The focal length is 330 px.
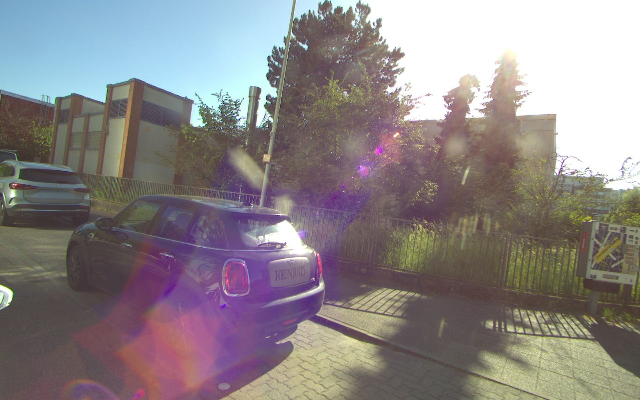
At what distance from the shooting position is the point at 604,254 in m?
5.94

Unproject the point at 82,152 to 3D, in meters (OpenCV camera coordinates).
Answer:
(-14.43, -3.30, 19.87)

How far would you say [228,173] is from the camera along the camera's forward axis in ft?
48.0

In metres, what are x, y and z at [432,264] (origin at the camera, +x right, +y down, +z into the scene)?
(2.40, 1.15, 7.09)

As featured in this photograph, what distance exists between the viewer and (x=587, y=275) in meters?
5.99

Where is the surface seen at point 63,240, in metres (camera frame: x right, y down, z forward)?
(-5.86, 0.69, 7.46)

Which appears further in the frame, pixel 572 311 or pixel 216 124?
pixel 216 124

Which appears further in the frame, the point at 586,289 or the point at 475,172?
the point at 475,172

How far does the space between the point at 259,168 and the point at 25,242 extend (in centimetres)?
986

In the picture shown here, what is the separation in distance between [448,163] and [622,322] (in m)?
11.2

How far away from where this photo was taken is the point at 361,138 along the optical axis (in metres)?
9.98

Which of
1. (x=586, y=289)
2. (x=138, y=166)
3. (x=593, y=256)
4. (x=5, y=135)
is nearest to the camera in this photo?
(x=593, y=256)

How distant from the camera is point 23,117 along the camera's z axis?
1479 inches

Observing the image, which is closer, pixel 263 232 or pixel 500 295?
pixel 263 232

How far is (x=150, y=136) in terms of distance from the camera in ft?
57.5

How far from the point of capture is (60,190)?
8513 millimetres

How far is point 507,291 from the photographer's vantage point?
21.0ft

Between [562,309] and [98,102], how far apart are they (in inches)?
1071

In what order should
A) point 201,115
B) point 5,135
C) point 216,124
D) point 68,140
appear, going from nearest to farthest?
point 201,115
point 216,124
point 68,140
point 5,135

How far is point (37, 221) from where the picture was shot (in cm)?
936

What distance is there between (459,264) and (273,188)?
9.09 m

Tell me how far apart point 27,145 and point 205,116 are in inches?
1352

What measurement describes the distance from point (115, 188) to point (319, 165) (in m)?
9.27
